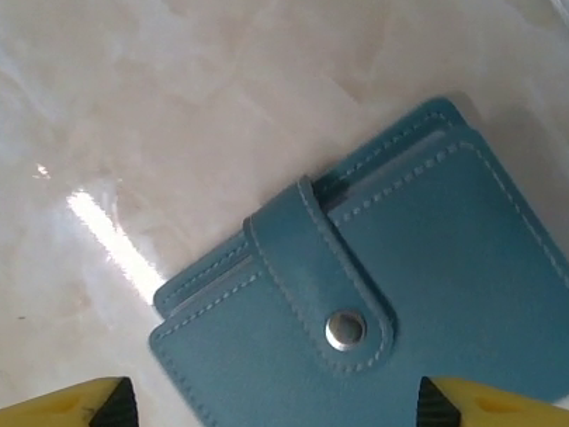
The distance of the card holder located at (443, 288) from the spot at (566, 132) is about 5.1 centimetres.
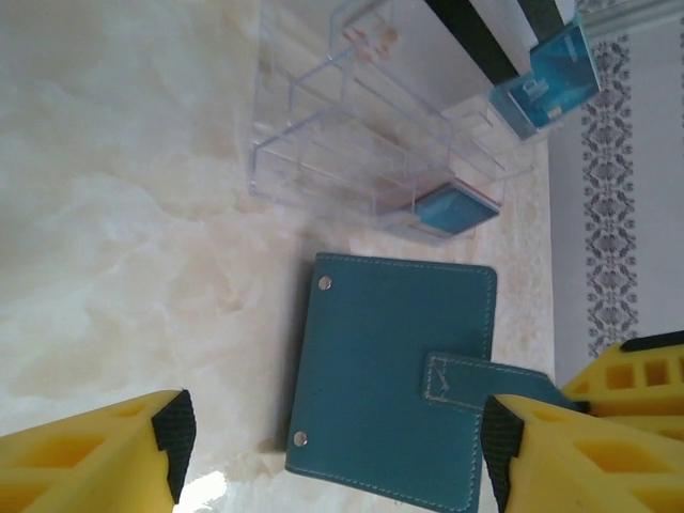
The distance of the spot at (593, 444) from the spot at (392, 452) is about 12.6 centimetres.
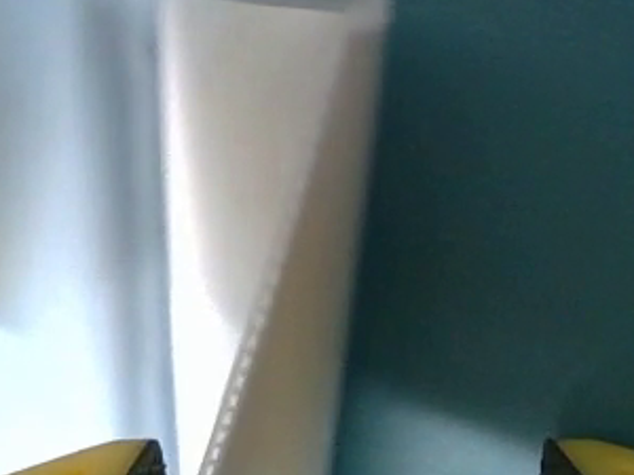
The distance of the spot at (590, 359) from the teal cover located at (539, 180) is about 2.2 centimetres.
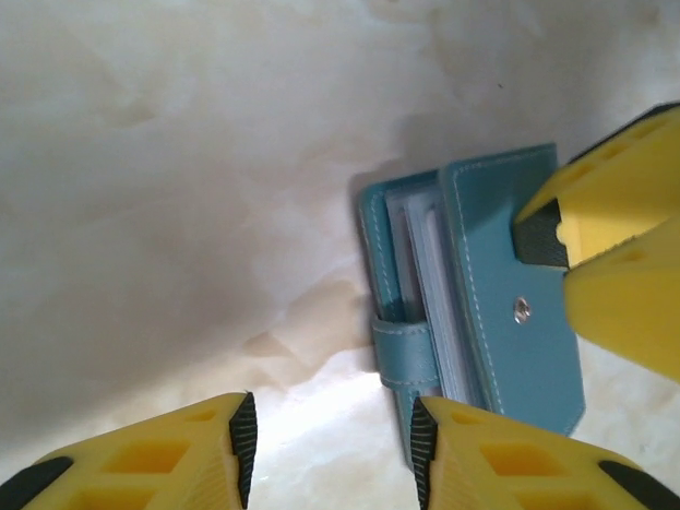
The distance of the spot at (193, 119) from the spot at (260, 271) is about 4.4 centimetres.
